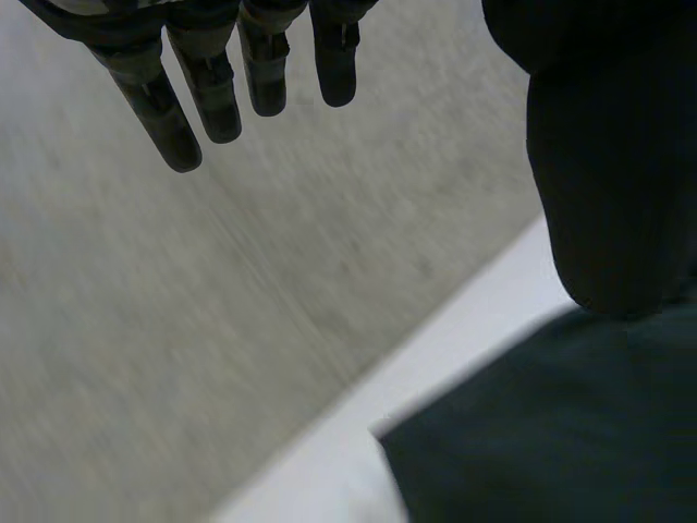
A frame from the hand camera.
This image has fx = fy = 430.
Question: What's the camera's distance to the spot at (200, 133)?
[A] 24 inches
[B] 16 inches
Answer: [A]

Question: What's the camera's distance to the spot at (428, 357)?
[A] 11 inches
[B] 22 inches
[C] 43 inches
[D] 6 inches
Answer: [B]

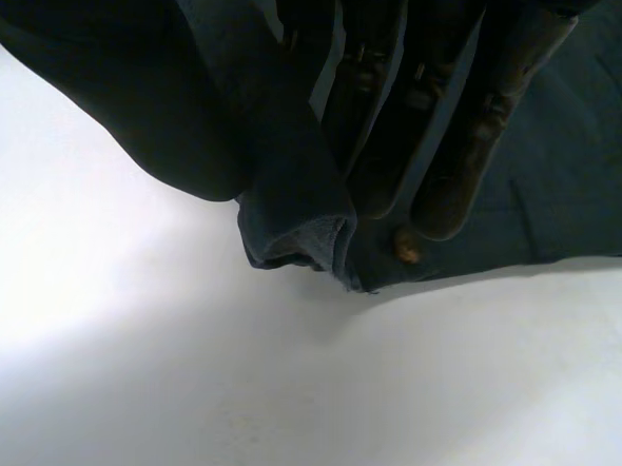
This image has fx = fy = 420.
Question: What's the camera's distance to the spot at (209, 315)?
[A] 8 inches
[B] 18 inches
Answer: [A]

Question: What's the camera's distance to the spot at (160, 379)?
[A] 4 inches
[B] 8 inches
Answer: [B]

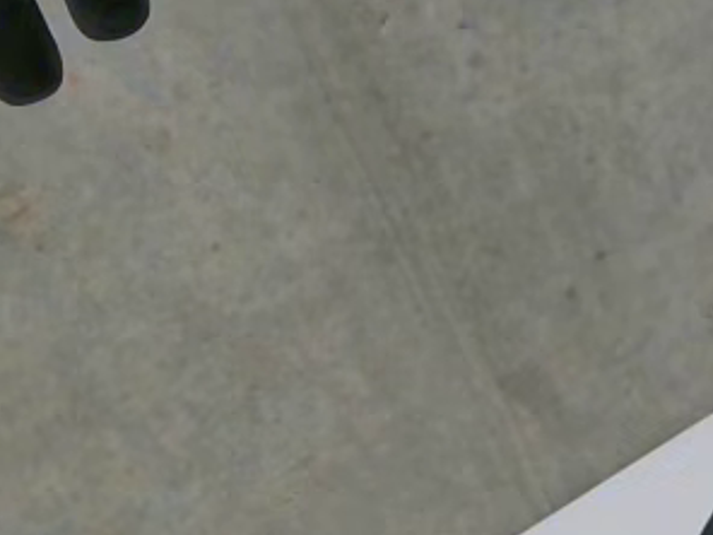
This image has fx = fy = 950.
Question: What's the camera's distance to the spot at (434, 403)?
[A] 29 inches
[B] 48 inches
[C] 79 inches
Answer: [A]

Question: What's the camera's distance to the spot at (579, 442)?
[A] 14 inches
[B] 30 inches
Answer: [B]

